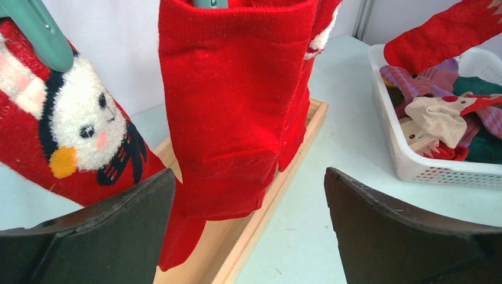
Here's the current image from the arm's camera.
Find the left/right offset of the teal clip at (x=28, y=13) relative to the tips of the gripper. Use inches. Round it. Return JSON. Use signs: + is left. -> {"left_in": 3}
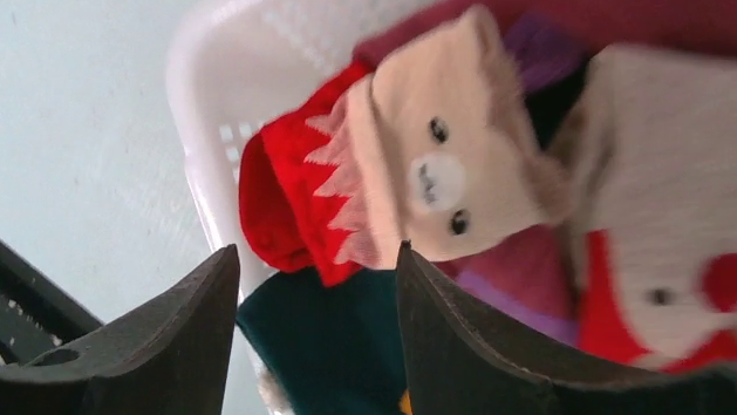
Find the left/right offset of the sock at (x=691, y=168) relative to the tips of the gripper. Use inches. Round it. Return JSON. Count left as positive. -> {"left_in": -4}
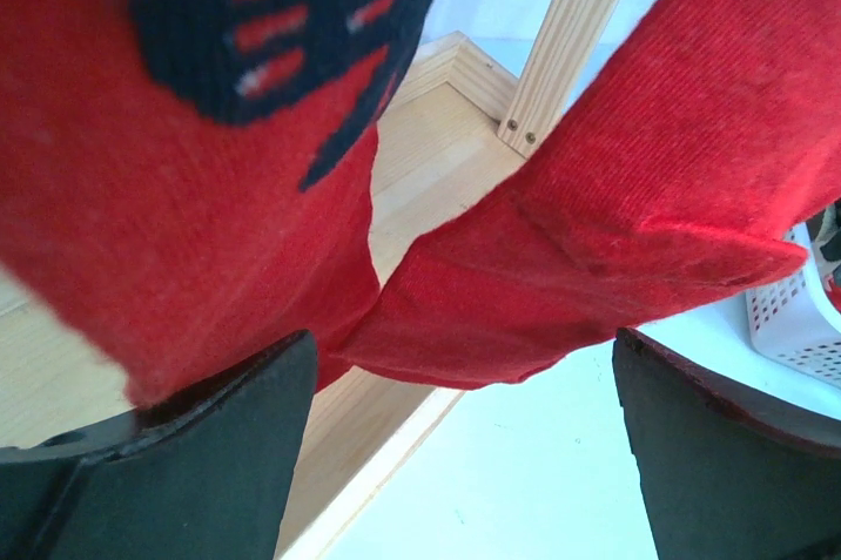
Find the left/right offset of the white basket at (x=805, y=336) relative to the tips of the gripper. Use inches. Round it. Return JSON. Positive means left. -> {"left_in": -11}
